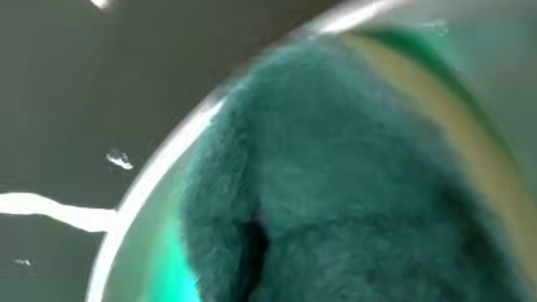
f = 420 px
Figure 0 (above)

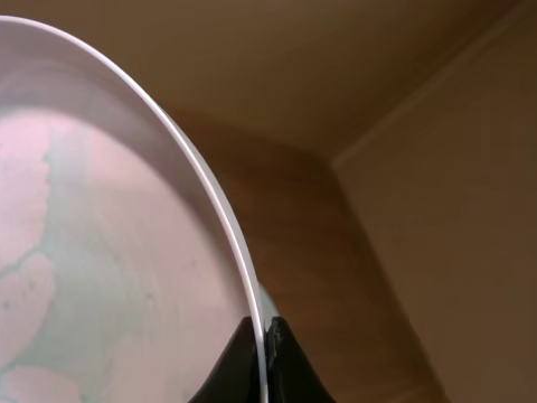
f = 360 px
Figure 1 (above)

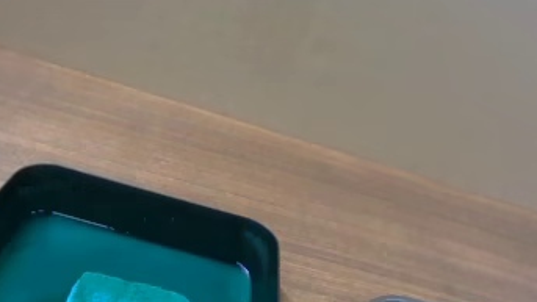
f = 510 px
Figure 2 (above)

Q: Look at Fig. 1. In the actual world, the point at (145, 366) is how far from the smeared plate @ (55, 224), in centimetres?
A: approx. 6.9 centimeters
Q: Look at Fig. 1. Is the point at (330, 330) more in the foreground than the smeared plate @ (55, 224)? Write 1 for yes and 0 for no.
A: 0
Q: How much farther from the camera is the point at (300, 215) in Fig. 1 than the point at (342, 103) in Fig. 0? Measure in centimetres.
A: 59.0 centimeters
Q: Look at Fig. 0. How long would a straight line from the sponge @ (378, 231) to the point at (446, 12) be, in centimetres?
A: approx. 3.8 centimeters
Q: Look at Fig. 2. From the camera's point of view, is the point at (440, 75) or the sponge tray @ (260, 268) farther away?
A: the point at (440, 75)
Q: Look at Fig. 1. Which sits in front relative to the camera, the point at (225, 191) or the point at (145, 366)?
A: the point at (145, 366)
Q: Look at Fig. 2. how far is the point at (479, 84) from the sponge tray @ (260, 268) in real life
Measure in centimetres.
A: approx. 37.2 centimeters
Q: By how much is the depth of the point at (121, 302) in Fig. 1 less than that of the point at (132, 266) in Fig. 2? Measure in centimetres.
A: 19.6 centimeters
